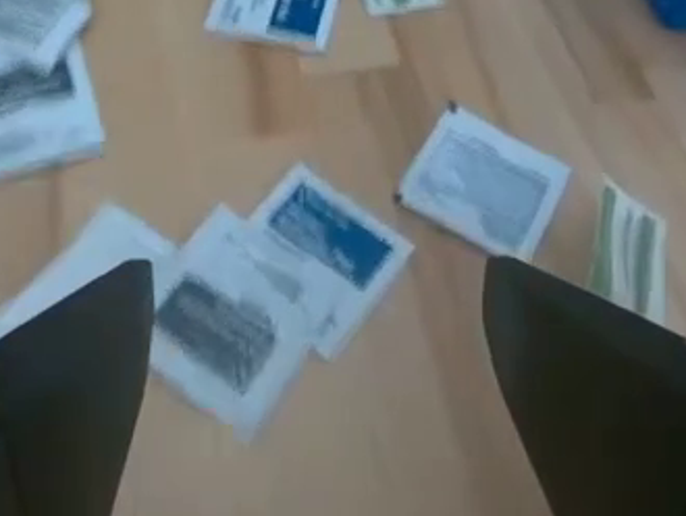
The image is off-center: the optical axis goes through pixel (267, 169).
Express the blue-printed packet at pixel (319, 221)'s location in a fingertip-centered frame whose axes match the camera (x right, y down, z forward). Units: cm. [1.0, -0.1, 12.1]
